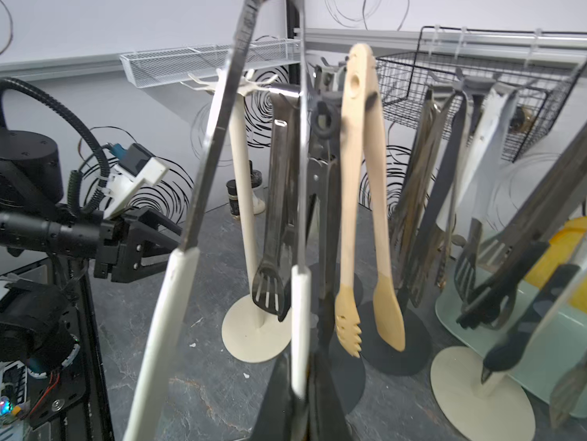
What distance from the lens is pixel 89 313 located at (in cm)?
55.0

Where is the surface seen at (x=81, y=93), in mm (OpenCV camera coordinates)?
(-460, -256, 578)

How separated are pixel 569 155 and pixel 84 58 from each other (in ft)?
2.546

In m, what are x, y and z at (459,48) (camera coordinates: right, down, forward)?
(0.298, -0.287, 0.461)

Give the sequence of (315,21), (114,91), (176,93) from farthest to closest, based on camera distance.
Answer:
1. (315,21)
2. (176,93)
3. (114,91)

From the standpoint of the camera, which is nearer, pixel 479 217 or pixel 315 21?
pixel 479 217

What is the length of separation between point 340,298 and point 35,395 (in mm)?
505

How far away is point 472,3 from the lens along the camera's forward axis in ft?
1.481

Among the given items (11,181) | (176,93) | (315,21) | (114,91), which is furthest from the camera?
(315,21)

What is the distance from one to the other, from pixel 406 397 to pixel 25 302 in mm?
578

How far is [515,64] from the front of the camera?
419 millimetres

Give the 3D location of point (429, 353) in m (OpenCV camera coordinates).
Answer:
(0.235, 0.215, 0.454)

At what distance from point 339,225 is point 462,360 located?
393 millimetres

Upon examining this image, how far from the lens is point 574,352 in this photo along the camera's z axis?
33.3 centimetres

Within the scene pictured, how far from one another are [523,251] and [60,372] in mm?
666

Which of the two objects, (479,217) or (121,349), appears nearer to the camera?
(479,217)

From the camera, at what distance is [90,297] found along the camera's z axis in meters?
0.581

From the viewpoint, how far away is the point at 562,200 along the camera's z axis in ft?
0.709

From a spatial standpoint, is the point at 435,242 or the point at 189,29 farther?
the point at 189,29

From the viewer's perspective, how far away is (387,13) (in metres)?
0.580

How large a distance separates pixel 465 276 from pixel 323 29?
2.241 feet

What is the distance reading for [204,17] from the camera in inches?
25.75

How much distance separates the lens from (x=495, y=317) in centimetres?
28.2
